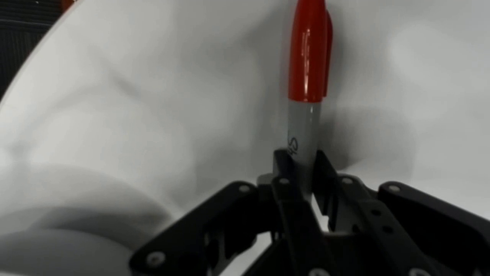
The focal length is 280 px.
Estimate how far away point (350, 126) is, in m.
0.167
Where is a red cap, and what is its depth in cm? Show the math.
Location: (308, 37)
Edge pixels: (290, 49), (326, 51)
Apparent size = sqrt((326 - 290)^2 + (51 - 49)^2) = 36 px
True size ≈ 1.8 cm
Distance = focal length * true size / apparent size = 280 * 1.8 / 36 = 14.0 cm
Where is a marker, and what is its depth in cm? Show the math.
Location: (307, 93)
Edge pixels: (288, 97), (321, 100)
Apparent size = sqrt((321 - 288)^2 + (100 - 97)^2) = 33 px
True size ≈ 1.7 cm
Distance = focal length * true size / apparent size = 280 * 1.7 / 33 = 14.4 cm
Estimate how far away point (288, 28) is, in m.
0.148
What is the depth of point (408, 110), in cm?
16.5
